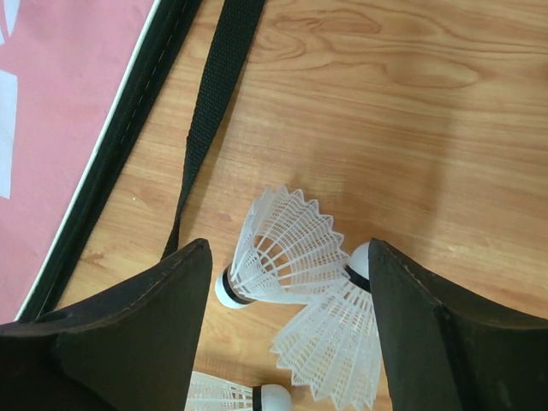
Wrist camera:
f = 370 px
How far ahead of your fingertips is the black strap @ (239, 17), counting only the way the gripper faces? 11 centimetres
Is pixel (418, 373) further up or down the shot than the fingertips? down
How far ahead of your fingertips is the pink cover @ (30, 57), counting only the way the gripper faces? 12 centimetres
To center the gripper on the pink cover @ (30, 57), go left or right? left
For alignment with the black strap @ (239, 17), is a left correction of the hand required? yes
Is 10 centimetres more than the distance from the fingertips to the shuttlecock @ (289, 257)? yes
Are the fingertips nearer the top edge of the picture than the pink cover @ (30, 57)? no
